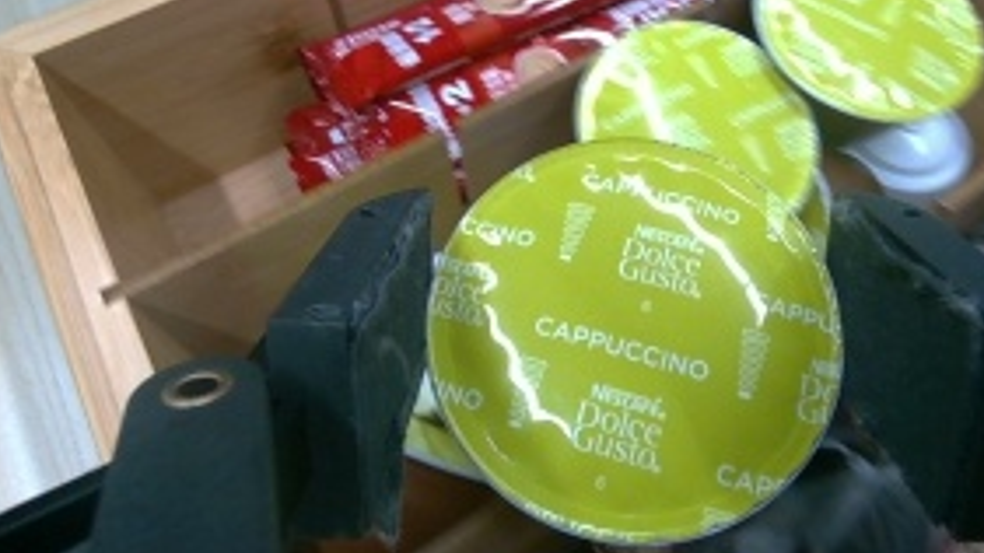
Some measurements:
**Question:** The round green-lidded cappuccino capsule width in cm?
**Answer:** 4.3

